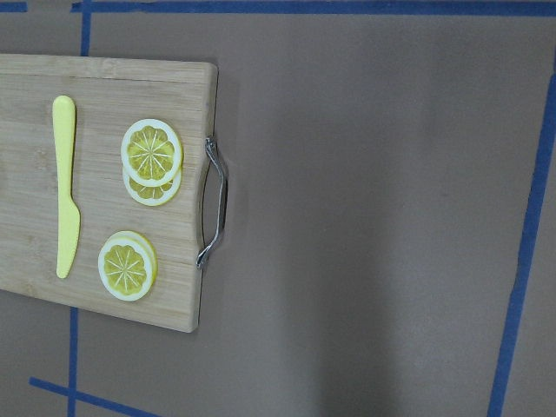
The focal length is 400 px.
**I need to know which is nearer the camera, the surface at x=430, y=29 or the surface at x=281, y=327.
A. the surface at x=281, y=327
B. the surface at x=430, y=29**
B. the surface at x=430, y=29

**Find the real distance, not the image one, between the surface at x=285, y=87 and the surface at x=430, y=29.
A. 11.7 centimetres
B. 5.9 centimetres**
A. 11.7 centimetres

**What's the range from the camera to the surface at x=368, y=275?
A. 55.5 centimetres
B. 33.0 centimetres
C. 93.3 centimetres
D. 157.0 centimetres**
B. 33.0 centimetres

**Please report the distance between the lens and the surface at x=389, y=101.
A. 15.3 centimetres
B. 128.7 centimetres
C. 63.3 centimetres
D. 31.1 centimetres**
D. 31.1 centimetres

